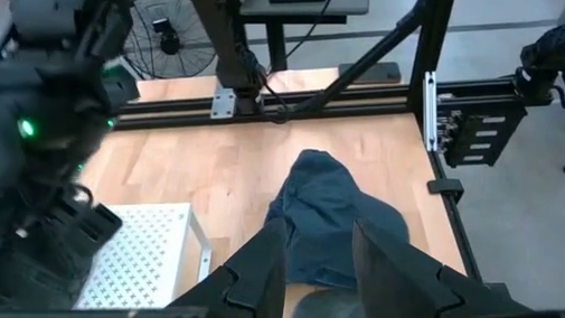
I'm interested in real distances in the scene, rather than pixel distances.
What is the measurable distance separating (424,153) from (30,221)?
64.3cm

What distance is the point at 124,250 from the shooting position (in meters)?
0.469

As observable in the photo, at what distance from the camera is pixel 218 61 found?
67.1 centimetres

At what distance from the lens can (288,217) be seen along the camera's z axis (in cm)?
53.2

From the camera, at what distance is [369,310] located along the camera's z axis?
0.090 metres

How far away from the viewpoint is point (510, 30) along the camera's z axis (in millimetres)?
2385

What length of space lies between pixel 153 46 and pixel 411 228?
1.930m

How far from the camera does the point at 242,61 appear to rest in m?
0.687

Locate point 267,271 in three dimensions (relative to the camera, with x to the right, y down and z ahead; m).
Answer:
(-0.003, 0.022, 0.071)

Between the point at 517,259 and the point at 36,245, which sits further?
the point at 517,259

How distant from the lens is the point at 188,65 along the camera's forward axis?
2.126m

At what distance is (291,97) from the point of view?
2.717 ft

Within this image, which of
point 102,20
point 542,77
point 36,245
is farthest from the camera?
point 542,77

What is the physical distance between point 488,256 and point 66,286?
1485 mm

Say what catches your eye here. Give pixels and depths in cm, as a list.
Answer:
- blue cap (331,226): 48.8 cm

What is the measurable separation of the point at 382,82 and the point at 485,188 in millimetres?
1088

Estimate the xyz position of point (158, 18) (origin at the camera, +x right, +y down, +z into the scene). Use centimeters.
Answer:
(-68.7, -77.7, 201.8)

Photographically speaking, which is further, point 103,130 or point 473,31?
point 473,31
